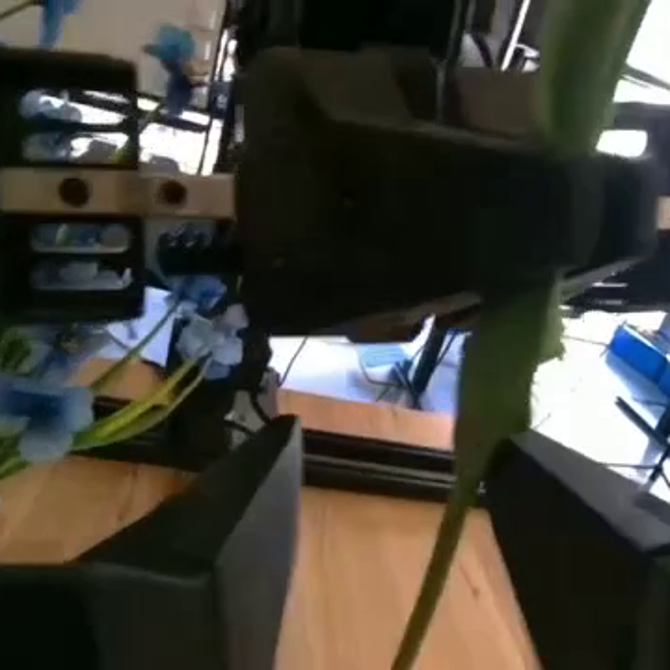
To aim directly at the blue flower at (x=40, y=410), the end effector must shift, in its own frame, down.
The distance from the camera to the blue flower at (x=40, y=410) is 20.4 cm.
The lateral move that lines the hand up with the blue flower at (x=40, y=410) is 11.4 cm to the left.
